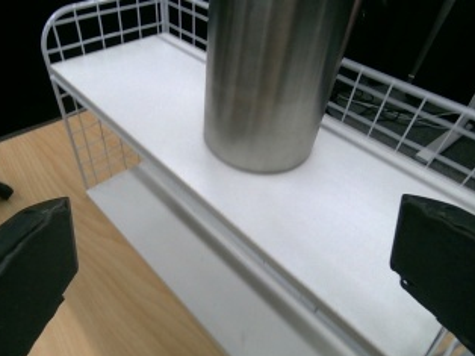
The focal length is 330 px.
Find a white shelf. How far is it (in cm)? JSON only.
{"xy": [135, 84], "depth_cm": 31.9}
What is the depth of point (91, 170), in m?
0.530
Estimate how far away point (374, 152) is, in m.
0.260
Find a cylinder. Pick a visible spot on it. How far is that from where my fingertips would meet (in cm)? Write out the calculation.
Where the fingertips would meet: at (231, 200), depth ≈ 11.2 cm
Cylinder: at (271, 74), depth ≈ 18.6 cm
Ahead = object depth − fingertip depth = 18.6 − 11.2 = 7.4 cm
Right of the fingertips ≈ 2.9 cm
Down from the fingertips ≈ -6.7 cm
Straight-line distance = √(ahead² + right² + down²) = √(7.4² + 2.9² + (-6.7)²) = 10.4 cm
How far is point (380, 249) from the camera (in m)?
0.195
